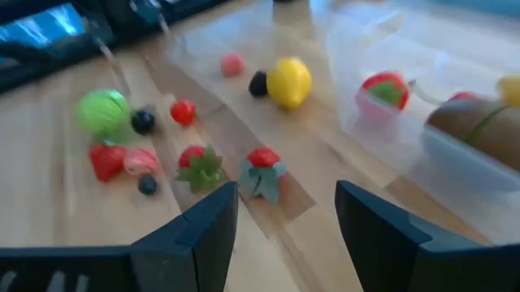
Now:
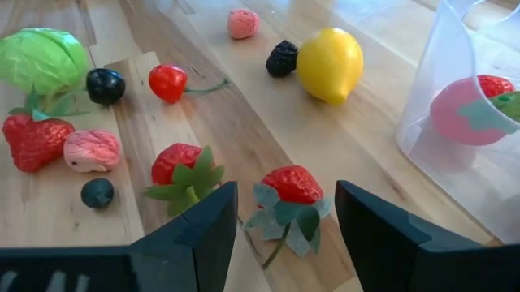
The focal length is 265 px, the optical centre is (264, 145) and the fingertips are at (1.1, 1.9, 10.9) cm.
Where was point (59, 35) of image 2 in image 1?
[111, 92]
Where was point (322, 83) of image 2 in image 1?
[282, 95]
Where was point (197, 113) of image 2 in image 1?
[205, 130]
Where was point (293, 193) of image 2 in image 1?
[260, 161]
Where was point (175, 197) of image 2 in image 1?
[193, 179]
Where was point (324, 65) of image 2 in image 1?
[282, 82]
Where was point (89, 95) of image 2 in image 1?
[134, 128]
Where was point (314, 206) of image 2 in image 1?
[273, 168]
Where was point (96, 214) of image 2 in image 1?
[148, 198]
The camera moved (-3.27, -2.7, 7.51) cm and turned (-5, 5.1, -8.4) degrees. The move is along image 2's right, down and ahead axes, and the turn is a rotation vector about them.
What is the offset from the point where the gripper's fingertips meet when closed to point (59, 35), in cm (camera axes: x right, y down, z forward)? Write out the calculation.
In image 1: (111, 92)
Lens distortion: small
With the camera's turn undone = (111, 92) rotated by (5, -5.1, 8.4) degrees = (85, 38)
Shift in x = 85 − 59 = 26 px
Pixels from centre = 85 − 264 = -179 px
Depth = (focal length × move right − pixels from centre × move ahead) / shift = (265 × (-3.27) − (-179) × 7.51) / 26 = (-866.55 − (-1344.29)) / 26 = 477.74 / 26 = 18.4 cm
Right of the camera ≈ -14.5 cm
Down from the camera ≈ -7.8 cm
From the fingertips = (right, down, depth) − fingertips = (-14.5, -7.8, 18.4) − (1.1, 1.9, 10.9) = (-15.6, -9.7, 7.5) cm
Would the fingertips close on that exact spot? no
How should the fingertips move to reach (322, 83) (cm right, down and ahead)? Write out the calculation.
In image 1: (282, 95)
Lens distortion: small
With the camera's turn undone = (282, 95) rotated by (5, -5.1, 8.4) degrees = (268, 72)
Shift in x = 268 − 322 = -54 px
Pixels from centre = 268 − 264 = 4 px
Depth = (focal length × move right − pixels from centre × move ahead) / shift = (265 × (-3.27) − 4 × 7.51) / (-54) = (-866.55 − 30.04) / (-54) = -896.59 / (-54) = 16.6 cm
Right of the camera = (x − centre x) × depth / focal length = (322 − 264) × 16.6 / 265 = 3.6 cm
Down from the camera = (y − centre y) × depth / focal length = (83 − 145) × 16.6 / 265 = -3.9 cm
From the fingertips = (right, down, depth) − fingertips = (3.6, -3.9, 16.6) − (1.1, 1.9, 10.9) = (2.5, -5.8, 5.7) cm
Would the fingertips close on that exact spot? no
